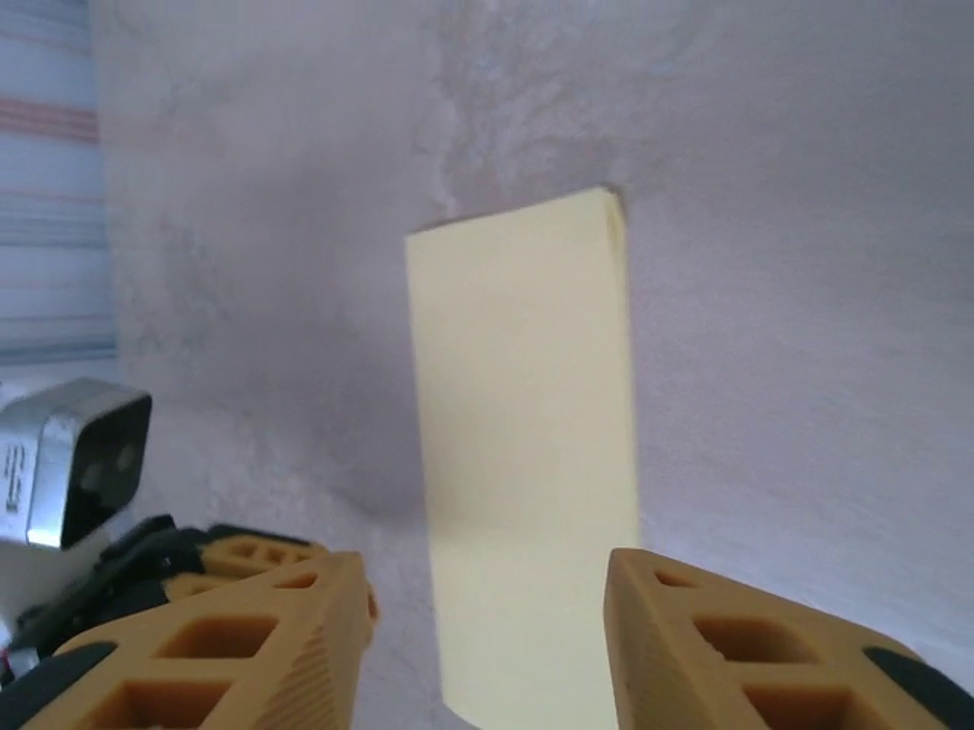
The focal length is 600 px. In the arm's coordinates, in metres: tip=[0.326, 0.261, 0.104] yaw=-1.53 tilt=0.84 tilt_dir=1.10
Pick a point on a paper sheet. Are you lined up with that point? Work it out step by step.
Paper sheet: at (519, 300)
Spot straight below the gripper: (735, 464)
Error right in the picture ≈ -0.076 m
Error up in the picture ≈ 0.044 m
Picture right, in the arm's axes = (cos(yaw), sin(yaw)) = (cos(-1.53), sin(-1.53)) = (0.041, -0.999)
Picture up, in the arm's axes = (-sin(yaw), cos(yaw)) = (0.999, 0.041)
Move = error right × picture right + error up × picture up = -0.076 × (0.041, -0.999) + 0.044 × (0.999, 0.041) = (0.041, 0.078) m
New position = tip + move = (0.326, 0.261) + (0.041, 0.078) = (0.367, 0.339) m
Length of the move = √(0.041² + 0.078²) = 0.088 m
Lined up (within 0.02 m)? 0.088 ≥ 0.02, so no
